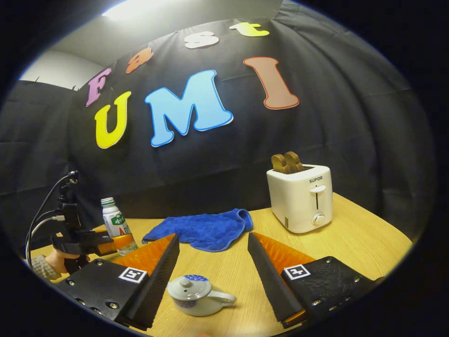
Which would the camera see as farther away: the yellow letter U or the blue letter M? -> yellow letter U
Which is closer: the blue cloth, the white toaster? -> white toaster
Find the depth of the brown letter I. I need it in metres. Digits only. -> 0.493
